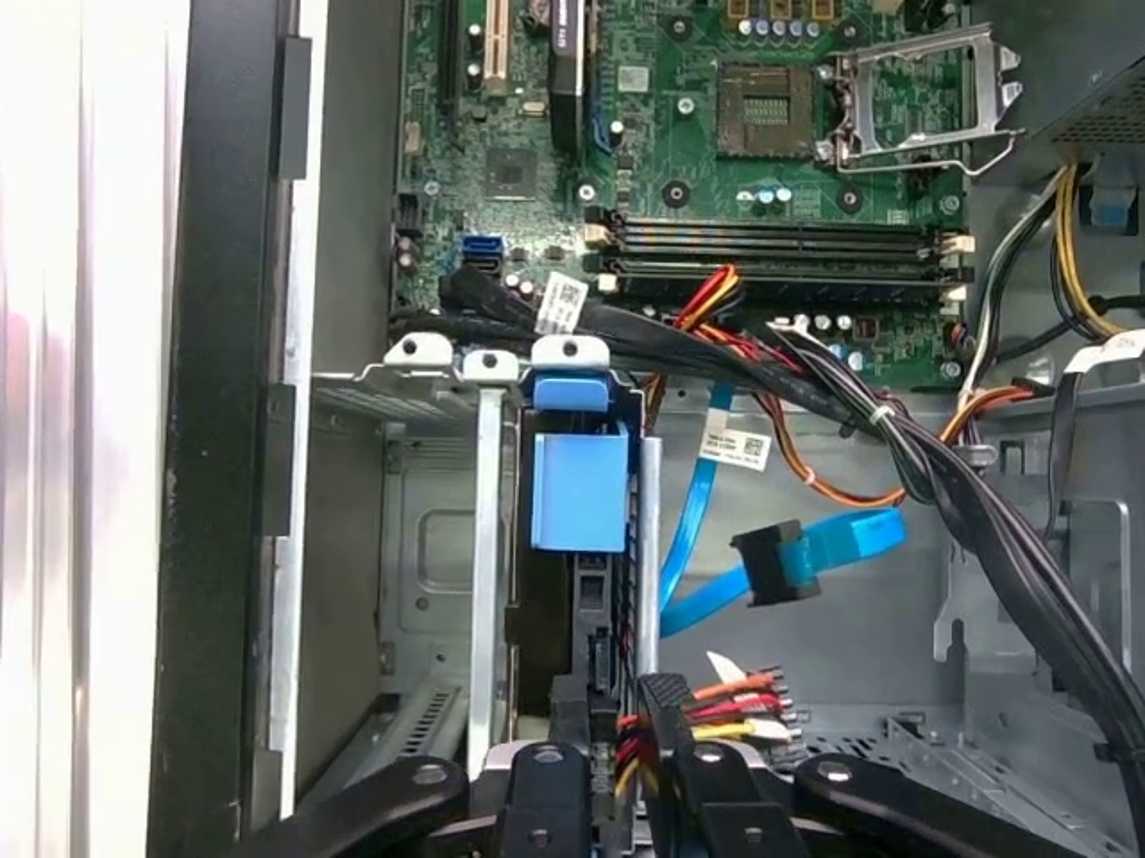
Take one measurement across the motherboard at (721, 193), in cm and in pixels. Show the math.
True size: about 24.0 cm
Endpoints: (399, 193), (961, 193)
Size in pixels = 961 - 399 = 562 px
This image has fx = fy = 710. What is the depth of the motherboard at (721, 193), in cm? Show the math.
Depth = focal length * true size / size in pixels = 710 * 24.0 / 562 = 30.3 cm
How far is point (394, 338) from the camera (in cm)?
28.2
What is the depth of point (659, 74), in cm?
30.7
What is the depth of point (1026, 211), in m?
0.310
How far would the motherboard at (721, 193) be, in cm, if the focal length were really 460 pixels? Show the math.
Depth = focal length * true size / size in pixels = 460 * 24.0 / 562 = 19.6 cm
